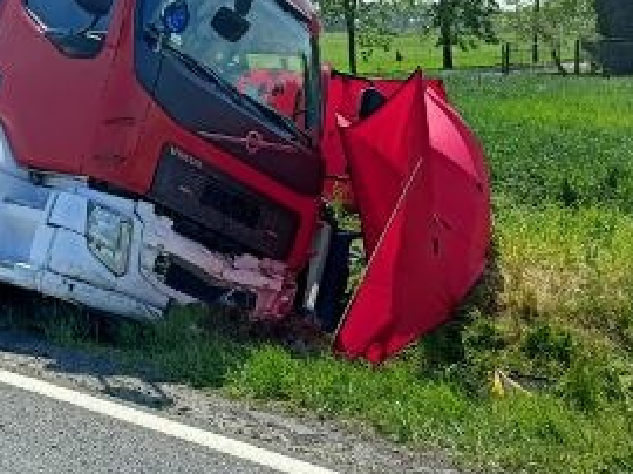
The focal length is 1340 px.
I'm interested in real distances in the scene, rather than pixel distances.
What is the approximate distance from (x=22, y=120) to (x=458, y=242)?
2.63 metres

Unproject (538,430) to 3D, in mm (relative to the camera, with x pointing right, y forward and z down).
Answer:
(920, 5708, 805)

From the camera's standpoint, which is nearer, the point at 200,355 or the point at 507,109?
the point at 200,355

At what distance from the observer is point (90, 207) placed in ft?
23.4

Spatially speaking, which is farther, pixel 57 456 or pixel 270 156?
pixel 270 156

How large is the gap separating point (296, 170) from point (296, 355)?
1.47 metres

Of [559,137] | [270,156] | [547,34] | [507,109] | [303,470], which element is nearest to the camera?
[303,470]

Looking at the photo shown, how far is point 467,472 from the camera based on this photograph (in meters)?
5.20

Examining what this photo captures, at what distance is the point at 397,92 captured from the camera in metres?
8.54

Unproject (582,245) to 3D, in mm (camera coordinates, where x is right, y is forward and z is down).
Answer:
(1667, 8560, 47)

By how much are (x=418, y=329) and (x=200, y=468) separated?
2675mm

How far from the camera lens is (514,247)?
337 inches

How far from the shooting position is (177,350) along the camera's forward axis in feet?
22.7

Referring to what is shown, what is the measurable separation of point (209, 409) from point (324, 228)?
275 cm

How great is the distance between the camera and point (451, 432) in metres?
5.63

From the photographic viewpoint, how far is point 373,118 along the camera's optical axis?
27.2ft

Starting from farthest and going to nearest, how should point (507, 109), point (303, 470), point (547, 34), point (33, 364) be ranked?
point (547, 34)
point (507, 109)
point (33, 364)
point (303, 470)

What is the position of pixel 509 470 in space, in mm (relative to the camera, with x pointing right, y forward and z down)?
(735, 5224, 889)

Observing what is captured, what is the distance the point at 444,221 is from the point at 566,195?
11.0 ft

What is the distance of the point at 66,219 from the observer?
7090 mm

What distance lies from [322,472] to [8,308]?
344 cm

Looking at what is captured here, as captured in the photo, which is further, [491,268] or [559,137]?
[559,137]

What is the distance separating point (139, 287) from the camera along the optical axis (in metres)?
7.31
